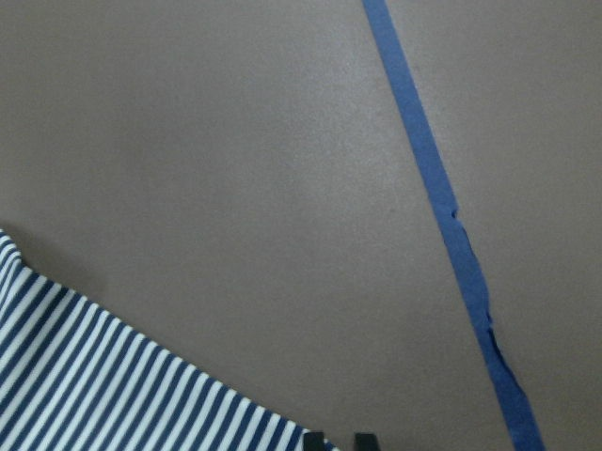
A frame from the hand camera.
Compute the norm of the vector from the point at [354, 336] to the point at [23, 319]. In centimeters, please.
13.3
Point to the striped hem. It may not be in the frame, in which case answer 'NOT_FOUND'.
[94, 386]
